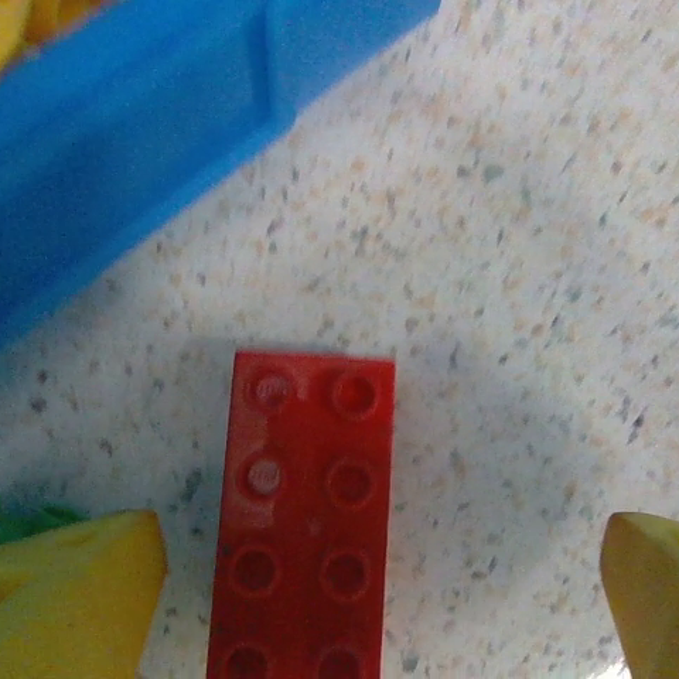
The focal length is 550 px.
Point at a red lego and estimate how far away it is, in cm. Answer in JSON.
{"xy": [297, 604], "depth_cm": 9.9}
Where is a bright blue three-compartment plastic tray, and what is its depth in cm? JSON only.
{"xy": [55, 169], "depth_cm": 7.7}
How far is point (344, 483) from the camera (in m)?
0.102
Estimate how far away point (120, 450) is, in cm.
12.0
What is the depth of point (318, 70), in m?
0.103
